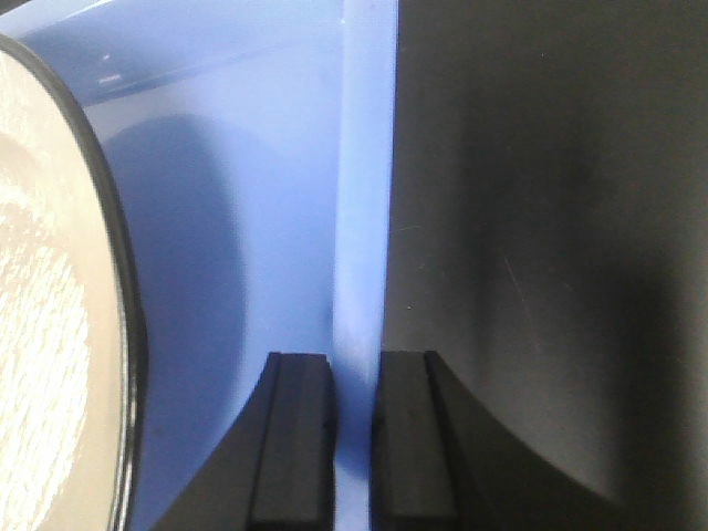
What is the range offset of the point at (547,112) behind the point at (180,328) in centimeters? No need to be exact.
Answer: 17 centimetres.
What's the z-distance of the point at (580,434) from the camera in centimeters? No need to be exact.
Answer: 33 centimetres.
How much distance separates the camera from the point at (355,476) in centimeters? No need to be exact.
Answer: 10 centimetres.
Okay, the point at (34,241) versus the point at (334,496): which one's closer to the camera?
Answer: The point at (334,496).
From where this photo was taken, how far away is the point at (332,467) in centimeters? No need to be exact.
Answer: 8 centimetres.
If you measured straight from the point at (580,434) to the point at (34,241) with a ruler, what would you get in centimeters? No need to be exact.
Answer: 30 centimetres.
